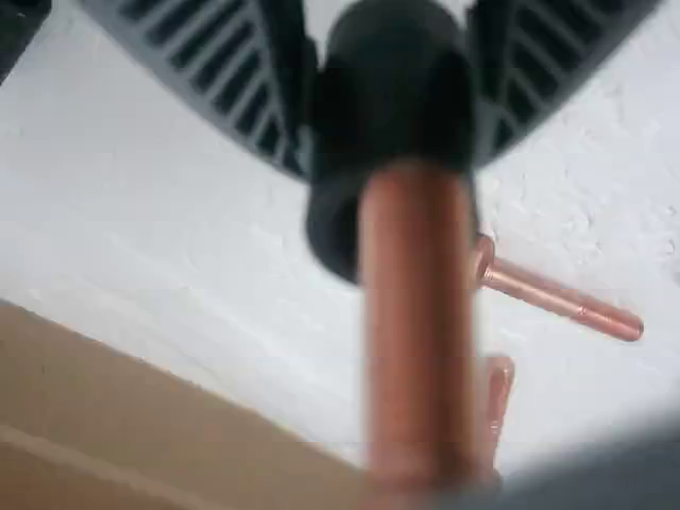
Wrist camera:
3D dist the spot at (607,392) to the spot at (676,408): 3.5 cm
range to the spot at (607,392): 23.8 cm
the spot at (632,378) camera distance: 23.8 cm
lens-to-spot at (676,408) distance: 23.7 cm
